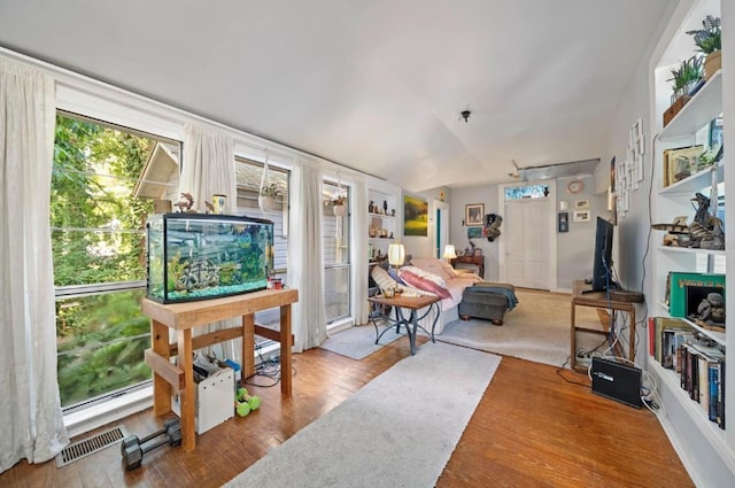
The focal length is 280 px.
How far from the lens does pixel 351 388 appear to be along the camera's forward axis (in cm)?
233

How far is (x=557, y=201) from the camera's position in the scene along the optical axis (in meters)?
6.20

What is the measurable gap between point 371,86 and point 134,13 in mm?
1593

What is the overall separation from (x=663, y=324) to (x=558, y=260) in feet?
16.1

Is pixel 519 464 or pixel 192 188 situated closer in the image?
pixel 519 464

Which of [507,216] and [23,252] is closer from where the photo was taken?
[23,252]

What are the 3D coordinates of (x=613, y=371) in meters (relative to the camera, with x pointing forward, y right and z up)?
(2.12, 1.87, -0.97)

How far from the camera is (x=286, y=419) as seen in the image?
195cm

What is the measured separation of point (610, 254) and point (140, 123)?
419 cm

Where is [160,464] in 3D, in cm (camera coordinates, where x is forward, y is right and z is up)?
(156, -116, -123)

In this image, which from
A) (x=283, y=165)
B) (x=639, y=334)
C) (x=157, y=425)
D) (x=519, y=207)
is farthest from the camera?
(x=519, y=207)

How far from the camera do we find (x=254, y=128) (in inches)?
104

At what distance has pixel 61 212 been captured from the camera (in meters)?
1.91

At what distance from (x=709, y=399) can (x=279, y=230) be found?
349 centimetres

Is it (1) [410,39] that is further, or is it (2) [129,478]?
(1) [410,39]

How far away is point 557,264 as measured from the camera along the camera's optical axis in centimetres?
617

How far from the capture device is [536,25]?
1873mm

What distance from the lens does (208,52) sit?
179 centimetres

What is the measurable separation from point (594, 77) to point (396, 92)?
69.6 inches

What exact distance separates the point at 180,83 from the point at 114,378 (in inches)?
89.3

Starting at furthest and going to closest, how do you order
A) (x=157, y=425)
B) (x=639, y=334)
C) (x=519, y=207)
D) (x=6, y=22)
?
(x=519, y=207) > (x=639, y=334) > (x=157, y=425) > (x=6, y=22)

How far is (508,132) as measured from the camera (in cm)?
359

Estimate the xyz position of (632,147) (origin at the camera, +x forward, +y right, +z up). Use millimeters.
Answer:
(2479, 2349, 856)
